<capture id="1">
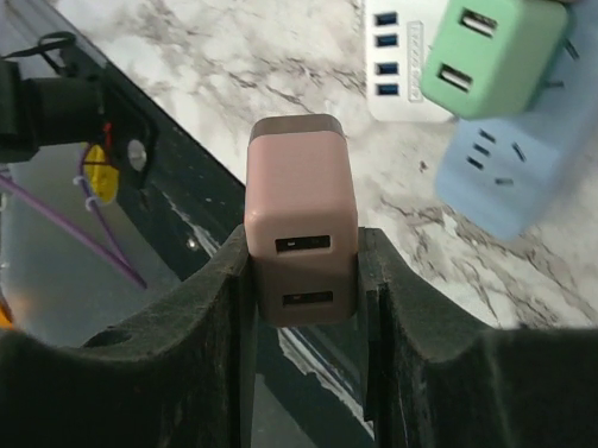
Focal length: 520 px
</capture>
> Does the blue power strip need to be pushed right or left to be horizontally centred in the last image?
left
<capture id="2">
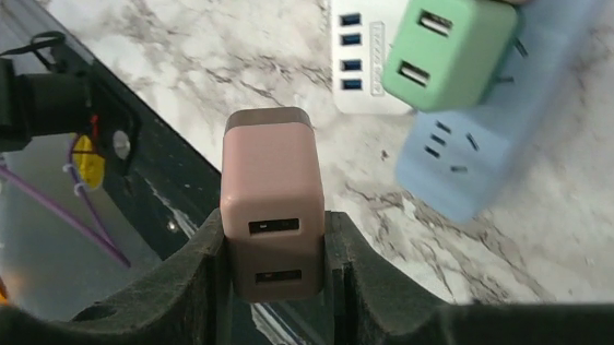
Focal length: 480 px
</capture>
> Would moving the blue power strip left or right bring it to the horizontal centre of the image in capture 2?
left
